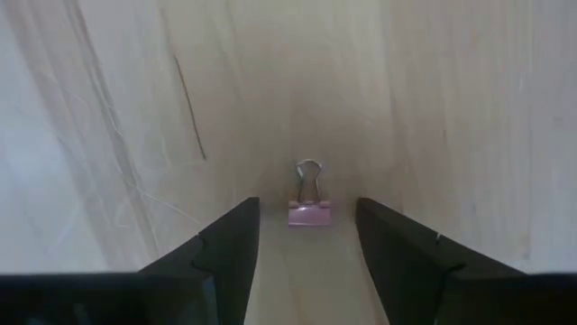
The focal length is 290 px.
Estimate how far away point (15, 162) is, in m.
0.096
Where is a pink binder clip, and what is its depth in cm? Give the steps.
Position in the image: (309, 212)
Opposite edges: (309, 159), (309, 226)
Size in pixels = 226 - 159 = 67 px
Actual size ≈ 2.3 cm
Distance from the camera = focal length * actual size / size in pixels = 290 * 2.3 / 67 = 10.0 cm
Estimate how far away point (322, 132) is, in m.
0.091
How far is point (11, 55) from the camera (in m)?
0.087
